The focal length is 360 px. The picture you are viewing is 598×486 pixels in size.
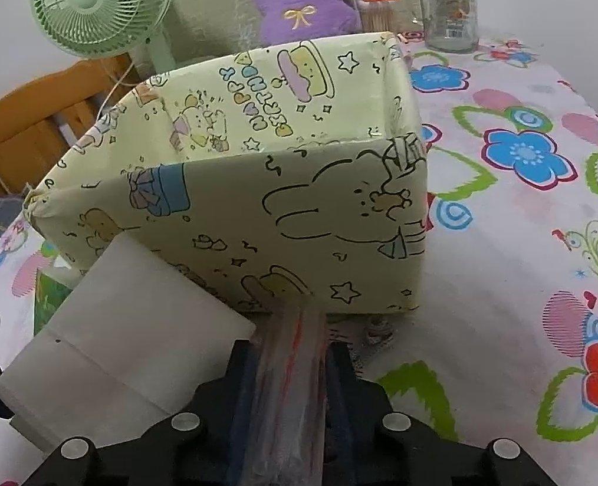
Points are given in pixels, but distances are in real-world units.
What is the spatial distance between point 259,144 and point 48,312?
19.3 centimetres

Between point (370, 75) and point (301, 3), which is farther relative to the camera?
point (301, 3)

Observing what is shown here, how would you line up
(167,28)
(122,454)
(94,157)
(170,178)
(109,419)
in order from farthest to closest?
(167,28), (94,157), (170,178), (109,419), (122,454)

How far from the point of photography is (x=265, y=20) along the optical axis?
46.0 centimetres

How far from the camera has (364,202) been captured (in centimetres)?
12.1

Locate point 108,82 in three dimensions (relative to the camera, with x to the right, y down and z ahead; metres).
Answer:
(-0.393, -0.339, 0.630)

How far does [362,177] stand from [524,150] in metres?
0.22

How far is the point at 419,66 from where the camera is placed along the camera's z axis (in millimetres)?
400

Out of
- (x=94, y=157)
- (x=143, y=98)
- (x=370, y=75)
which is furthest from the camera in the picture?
(x=143, y=98)

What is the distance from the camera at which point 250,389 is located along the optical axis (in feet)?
0.31

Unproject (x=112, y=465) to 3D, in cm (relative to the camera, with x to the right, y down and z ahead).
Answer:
(-4.0, 4.8, 6.1)

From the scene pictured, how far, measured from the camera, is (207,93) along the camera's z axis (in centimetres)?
25.2

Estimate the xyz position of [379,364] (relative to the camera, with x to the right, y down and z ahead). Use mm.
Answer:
(38, 57, 161)

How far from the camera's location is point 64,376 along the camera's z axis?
0.319 ft

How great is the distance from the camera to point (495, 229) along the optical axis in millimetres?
199

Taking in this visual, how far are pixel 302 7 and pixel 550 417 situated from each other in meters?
0.52

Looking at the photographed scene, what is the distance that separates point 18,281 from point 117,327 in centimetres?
27.4

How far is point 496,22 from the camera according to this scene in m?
0.48

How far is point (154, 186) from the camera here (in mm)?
129

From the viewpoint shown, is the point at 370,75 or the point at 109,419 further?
the point at 370,75

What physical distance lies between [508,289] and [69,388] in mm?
204

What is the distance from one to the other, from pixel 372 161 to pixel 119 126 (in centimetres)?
19.7

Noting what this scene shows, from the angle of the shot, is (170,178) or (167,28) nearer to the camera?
(170,178)
